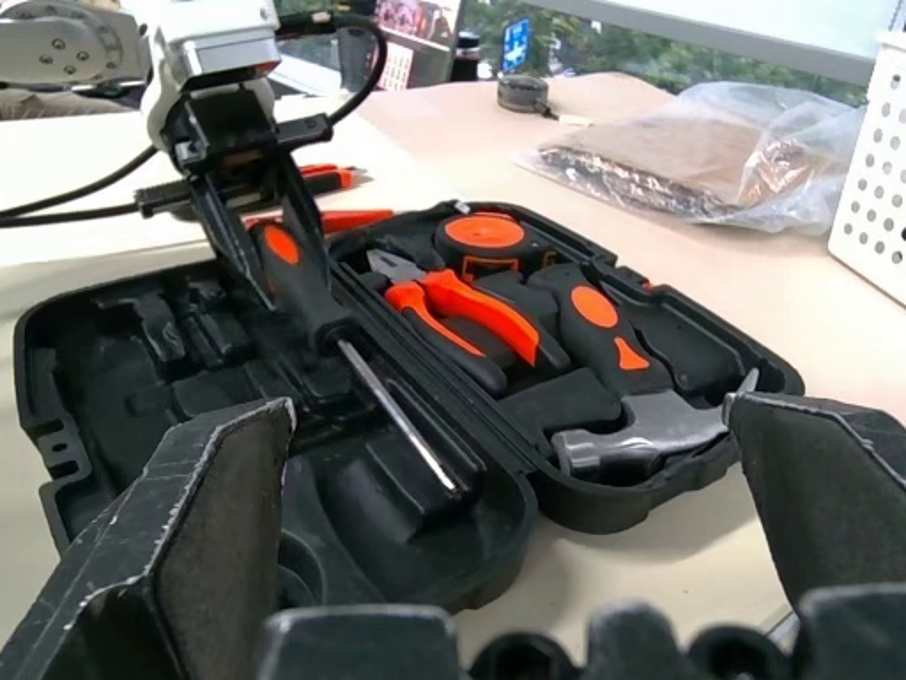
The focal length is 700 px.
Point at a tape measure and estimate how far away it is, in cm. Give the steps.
Location: (485, 243)
Edge pixels: (438, 250), (542, 240)
Apparent size = sqrt((542 - 438)^2 + (250 - 240)^2) = 104 px
True size ≈ 6.0 cm
Distance from the camera = focal length * true size / apparent size = 700 * 6.0 / 104 = 40.4 cm
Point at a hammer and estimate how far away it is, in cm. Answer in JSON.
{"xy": [667, 425], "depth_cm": 28.1}
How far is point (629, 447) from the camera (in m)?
0.271
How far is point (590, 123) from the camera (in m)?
0.732
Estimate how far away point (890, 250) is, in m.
0.430
